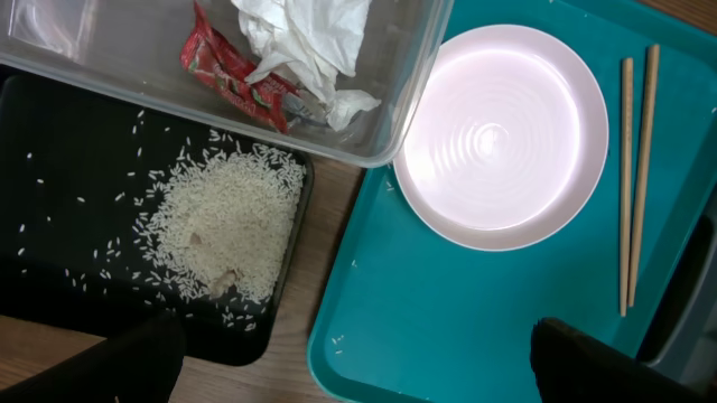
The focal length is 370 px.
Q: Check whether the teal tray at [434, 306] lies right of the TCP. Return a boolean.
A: True
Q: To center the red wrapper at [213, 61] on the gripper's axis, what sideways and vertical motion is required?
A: It needs 103 millimeters left and 50 millimeters up.
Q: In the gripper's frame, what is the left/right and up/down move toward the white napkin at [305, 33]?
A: Slide 39 millimeters left and 67 millimeters up.
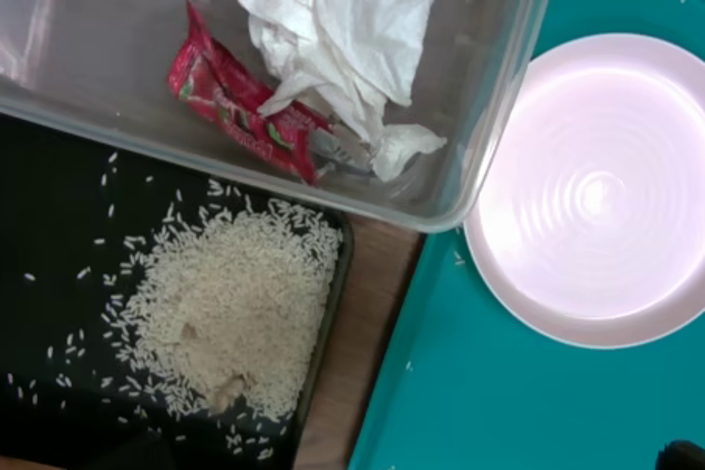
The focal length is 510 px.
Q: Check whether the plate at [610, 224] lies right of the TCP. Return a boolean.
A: True
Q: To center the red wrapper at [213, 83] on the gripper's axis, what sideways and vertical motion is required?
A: It needs 103 millimeters left and 51 millimeters up.
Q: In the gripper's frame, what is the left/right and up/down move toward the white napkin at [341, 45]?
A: Slide 39 millimeters left and 67 millimeters up.
